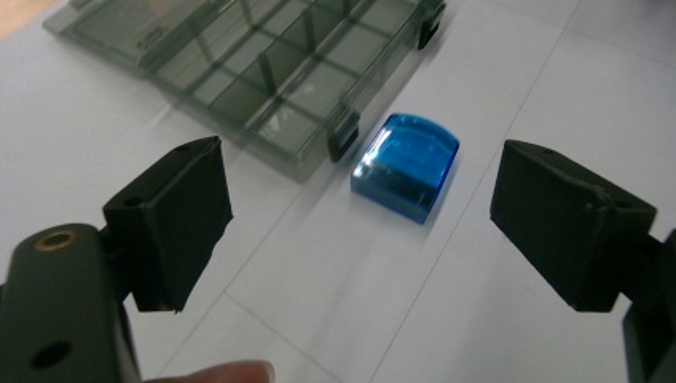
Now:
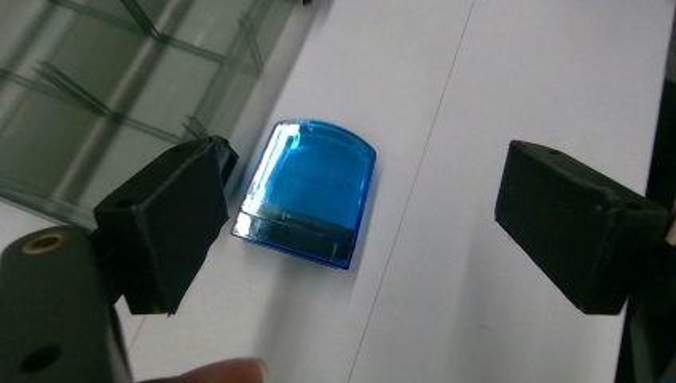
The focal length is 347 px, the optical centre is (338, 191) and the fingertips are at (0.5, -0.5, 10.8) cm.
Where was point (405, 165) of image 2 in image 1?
[478, 163]
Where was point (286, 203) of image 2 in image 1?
[391, 163]
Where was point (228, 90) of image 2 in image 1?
[359, 95]
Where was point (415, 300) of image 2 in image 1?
[473, 257]
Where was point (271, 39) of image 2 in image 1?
[392, 67]
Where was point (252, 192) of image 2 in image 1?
[369, 152]
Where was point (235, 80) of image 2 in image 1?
[364, 90]
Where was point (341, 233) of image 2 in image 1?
[428, 188]
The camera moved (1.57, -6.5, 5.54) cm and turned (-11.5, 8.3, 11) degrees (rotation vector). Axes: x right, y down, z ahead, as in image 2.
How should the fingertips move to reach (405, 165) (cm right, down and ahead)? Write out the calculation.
In image 1: (478, 163)
Lens distortion: small
Corrected for the turn = (478, 163) rotated by (11.5, -8.3, -11) degrees = (413, 72)
Shift in y = 72 - 165 = -93 px
Pixels from centre = 72 - 191 = -119 px
Depth = (focal length * move down - pixels from centre * move ahead) / shift = (347 * (-6.5) - (-119) * 5.54) / (-93) = (-2255.5 - (-659.26)) / (-93) = -1596.24 / (-93) = 17.2 cm
Right of the camera = (x - centre x) * depth / focal length = (405 - 338) * 17.2 / 347 = 3.3 cm
Down from the camera = (y - centre y) * depth / focal length = (165 - 191) * 17.2 / 347 = -1.3 cm
Offset = (right, down, depth) - fingertips = (3.3, -1.3, 17.2) - (0.5, -0.5, 10.8) = (2.8, -0.8, 6.4) cm
Between the fingers? no
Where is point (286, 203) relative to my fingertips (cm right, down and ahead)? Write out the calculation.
In image 1: (391, 163)
Lens distortion: small
Corrected for the turn = (391, 163) rotated by (11.5, -8.3, -11) degrees = (328, 87)
Shift in y = 87 - 203 = -116 px
Pixels from centre = 87 - 191 = -104 px
Depth = (focal length * move down - pixels from centre * move ahead) / shift = (347 * (-6.5) - (-104) * 5.54) / (-116) = (-2255.5 - (-576.16)) / (-116) = -1679.34 / (-116) = 14.5 cm
Right of the camera = (x - centre x) * depth / focal length = (286 - 338) * 14.5 / 347 = -2.2 cm
Down from the camera = (y - centre y) * depth / focal length = (203 - 191) * 14.5 / 347 = 0.5 cm
Offset = (right, down, depth) - fingertips = (-2.2, 0.5, 14.5) - (0.5, -0.5, 10.8) = (-2.7, 1.0, 3.7) cm
Between the fingers? no
